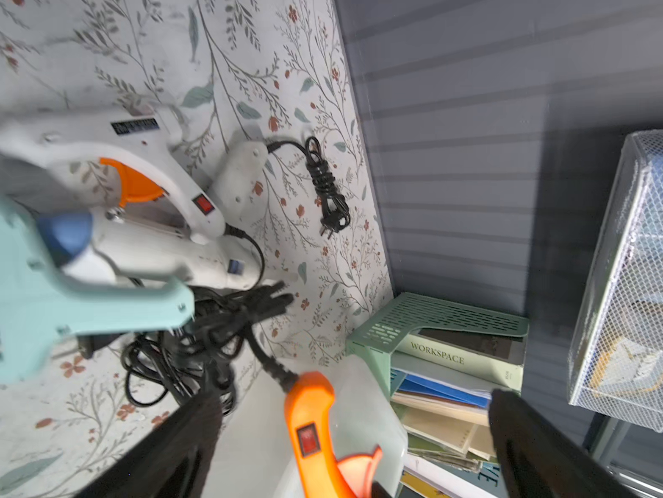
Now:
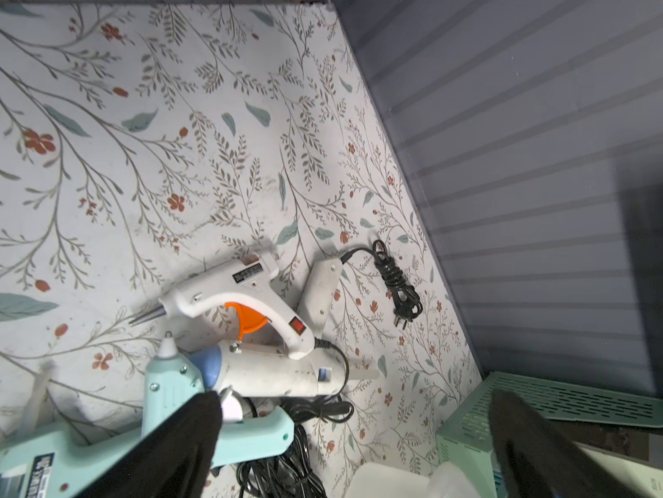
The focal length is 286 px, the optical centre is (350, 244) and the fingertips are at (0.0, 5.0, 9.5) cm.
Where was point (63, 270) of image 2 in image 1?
out of view
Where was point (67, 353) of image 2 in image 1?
out of view
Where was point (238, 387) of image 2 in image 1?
[118, 260]
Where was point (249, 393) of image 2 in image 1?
[133, 270]
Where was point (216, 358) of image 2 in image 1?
[83, 222]
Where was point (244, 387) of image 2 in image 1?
[127, 262]
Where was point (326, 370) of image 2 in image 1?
[238, 263]
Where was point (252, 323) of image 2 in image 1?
[140, 191]
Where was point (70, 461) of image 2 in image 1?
out of view
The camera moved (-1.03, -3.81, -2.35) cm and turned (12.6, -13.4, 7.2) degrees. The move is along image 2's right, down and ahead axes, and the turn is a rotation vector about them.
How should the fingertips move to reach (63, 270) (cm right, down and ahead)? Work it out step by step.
Same point in image 1: out of view, so can't triangulate
Estimated depth ≈ 20.3 cm
Right of the camera = (x - centre x) * depth / focal length = (63 - 350) * 20.3 / 286 = -20.4 cm
Down from the camera = (y - centre y) * depth / focal length = (270 - 244) * 20.3 / 286 = 1.8 cm
From the fingertips = (right, down, depth) - fingertips = (-20.4, 1.8, 20.3) - (0.0, 5.0, 9.5) = (-20.4, -3.2, 10.8) cm
Between the fingers? no
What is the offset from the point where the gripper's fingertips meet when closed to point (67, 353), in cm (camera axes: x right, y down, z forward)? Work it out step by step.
Same point in image 1: out of view, so can't triangulate
Estimated depth ≈ 20.0 cm
Right of the camera ≈ -19.9 cm
Down from the camera ≈ 7.1 cm
From the fingertips = (right, down, depth) - fingertips = (-19.9, 7.1, 20.0) - (0.0, 5.0, 9.5) = (-19.9, 2.1, 10.5) cm
Between the fingers? no
